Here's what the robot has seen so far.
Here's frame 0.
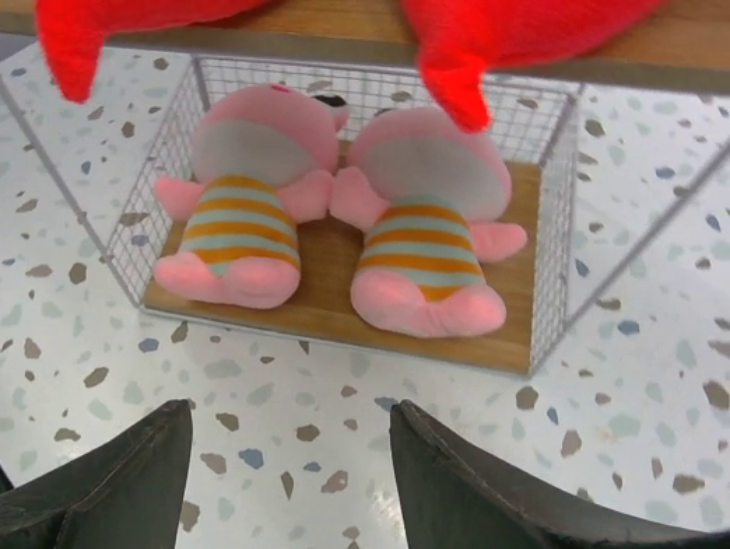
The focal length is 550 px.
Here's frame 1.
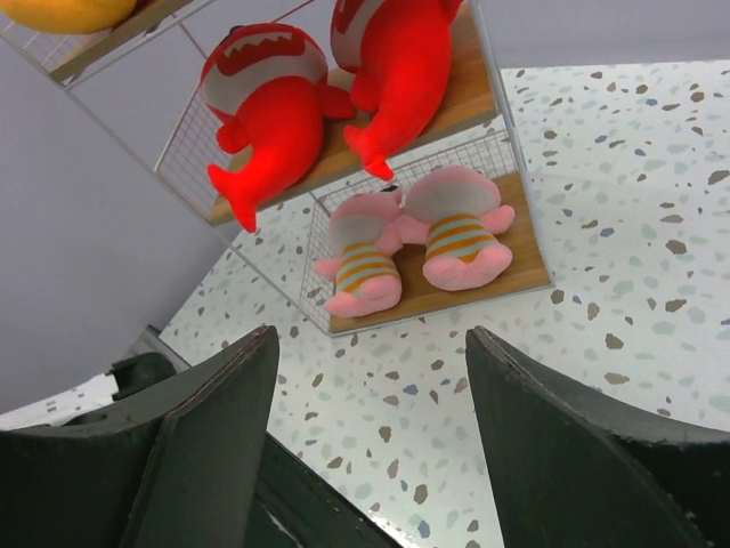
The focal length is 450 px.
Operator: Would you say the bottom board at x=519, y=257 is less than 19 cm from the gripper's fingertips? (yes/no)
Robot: no
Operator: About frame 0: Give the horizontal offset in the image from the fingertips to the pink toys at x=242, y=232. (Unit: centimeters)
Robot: 3.3 left
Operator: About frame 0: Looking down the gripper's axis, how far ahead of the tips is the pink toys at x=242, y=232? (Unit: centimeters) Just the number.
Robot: 20.8
